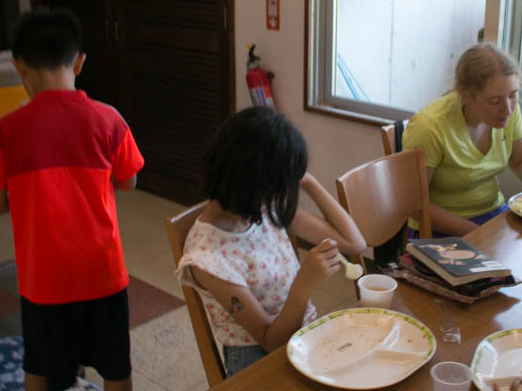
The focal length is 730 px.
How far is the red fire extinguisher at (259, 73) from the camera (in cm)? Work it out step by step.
Edge pixels: (254, 44), (257, 106)
True size ~ 29.0 cm
Size in the image = sqrt((257 - 254)**2 + (106 - 44)**2) = 62 px
Depth = focal length * true size / size in the image = 730 * 29.0 / 62 = 341.5 cm
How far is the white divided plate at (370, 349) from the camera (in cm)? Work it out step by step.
Edge pixels: (285, 349), (436, 349)
True size ~ 28.3 cm
Size in the image = 436 - 285 = 151 px
Depth = focal length * true size / size in the image = 730 * 28.3 / 151 = 136.8 cm
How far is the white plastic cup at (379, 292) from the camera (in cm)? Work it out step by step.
Edge pixels: (356, 285), (397, 285)
True size ~ 8.5 cm
Size in the image = 397 - 356 = 41 px
Depth = focal length * true size / size in the image = 730 * 8.5 / 41 = 151.3 cm
